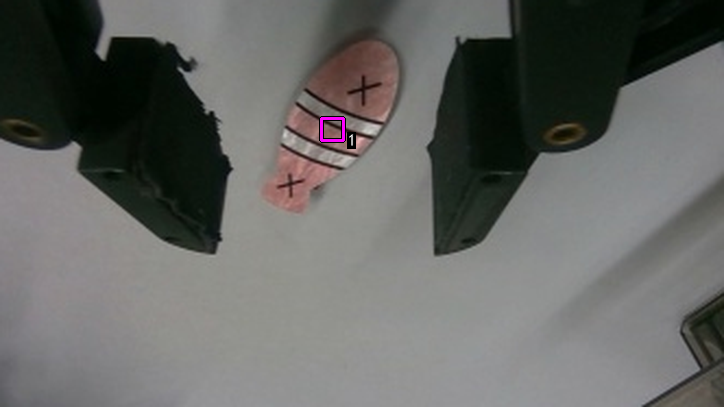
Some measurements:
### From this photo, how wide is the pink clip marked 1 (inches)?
1.0 inches.

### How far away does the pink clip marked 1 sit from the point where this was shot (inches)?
5.3 inches.

